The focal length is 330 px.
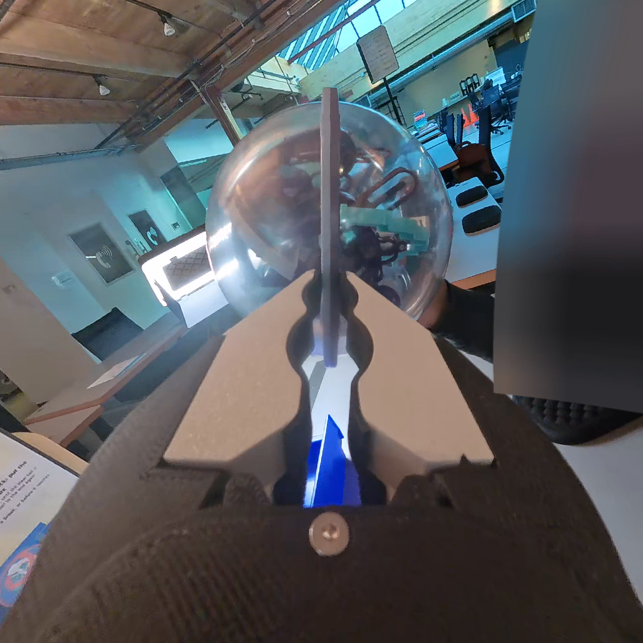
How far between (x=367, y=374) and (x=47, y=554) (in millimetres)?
65

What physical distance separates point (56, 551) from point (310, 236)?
12.8cm

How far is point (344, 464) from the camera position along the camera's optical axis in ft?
1.984

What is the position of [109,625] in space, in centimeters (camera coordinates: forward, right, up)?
(4.4, -2.6, -3.8)

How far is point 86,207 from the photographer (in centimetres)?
477.7

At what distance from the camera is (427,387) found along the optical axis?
3.15 inches

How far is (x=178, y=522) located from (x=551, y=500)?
0.206 ft

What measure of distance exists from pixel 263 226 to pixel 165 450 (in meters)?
0.113

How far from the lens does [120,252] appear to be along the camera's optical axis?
5.037 meters

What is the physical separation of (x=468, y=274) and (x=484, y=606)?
0.895m

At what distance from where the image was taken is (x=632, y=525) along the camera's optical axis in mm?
352

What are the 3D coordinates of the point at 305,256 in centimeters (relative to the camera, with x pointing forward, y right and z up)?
(15.3, -0.7, 3.1)

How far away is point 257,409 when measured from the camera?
76 mm

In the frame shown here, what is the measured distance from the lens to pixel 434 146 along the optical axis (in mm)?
3551

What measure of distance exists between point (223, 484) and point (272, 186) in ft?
0.431

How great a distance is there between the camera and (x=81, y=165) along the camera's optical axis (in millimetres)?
4896

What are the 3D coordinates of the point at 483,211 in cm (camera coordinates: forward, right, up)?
(113.3, 57.1, 38.9)

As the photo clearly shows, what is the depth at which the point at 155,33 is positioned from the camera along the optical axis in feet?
12.847
